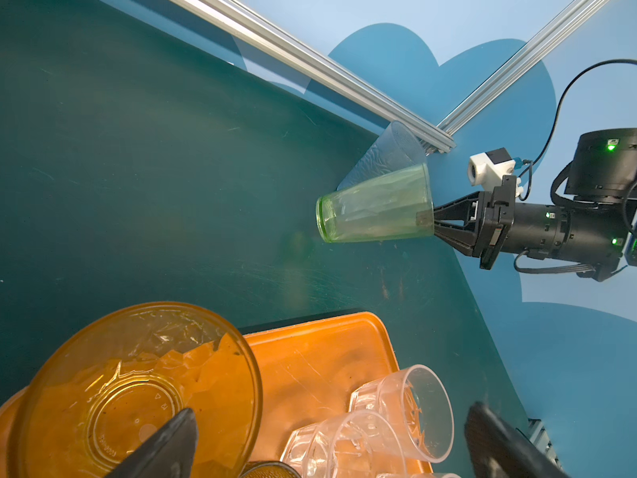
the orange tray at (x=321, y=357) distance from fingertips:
234 mm
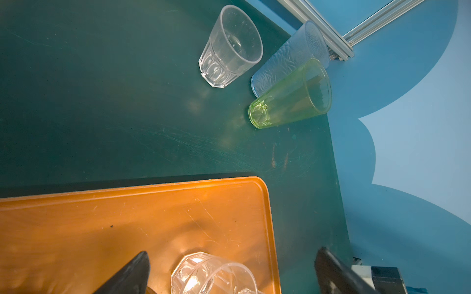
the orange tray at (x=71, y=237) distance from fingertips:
183 mm
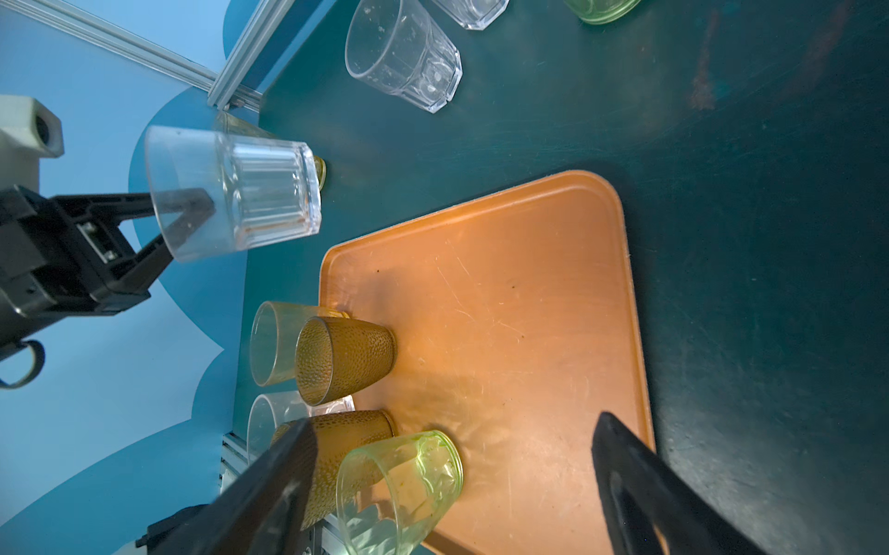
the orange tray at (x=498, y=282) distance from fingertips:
173 mm
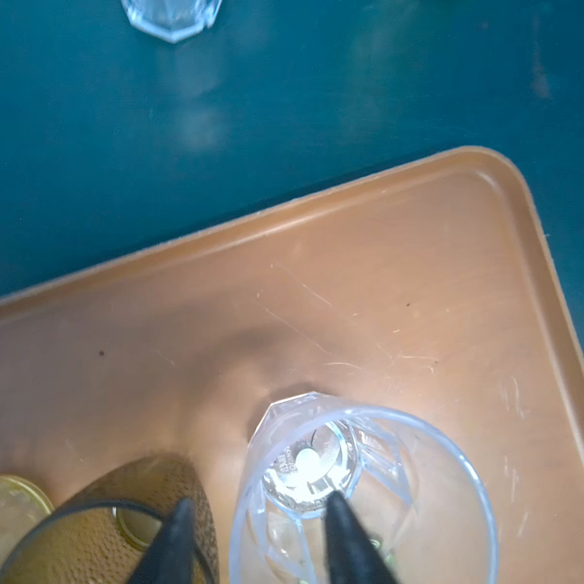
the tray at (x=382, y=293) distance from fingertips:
141 mm
